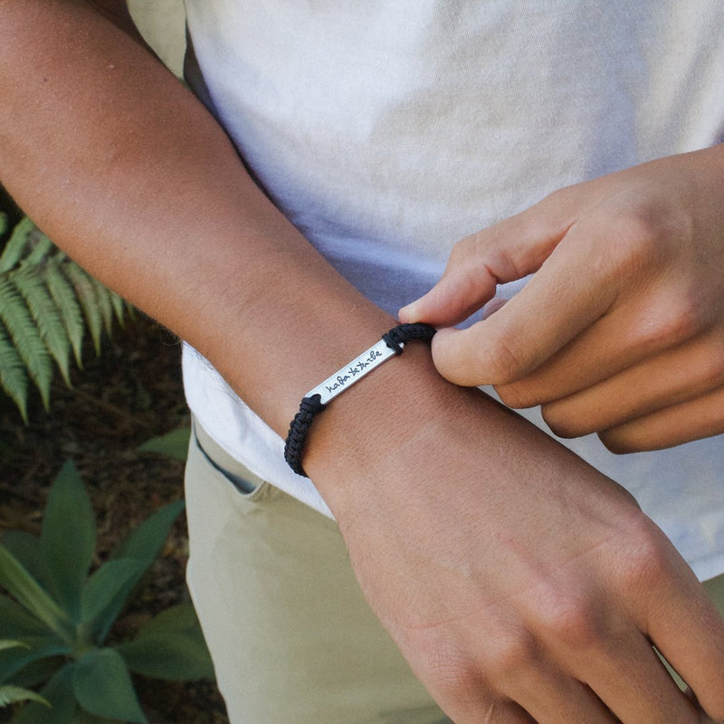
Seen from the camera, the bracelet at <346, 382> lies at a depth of 0.38 m.
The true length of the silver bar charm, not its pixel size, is 0.04 m.
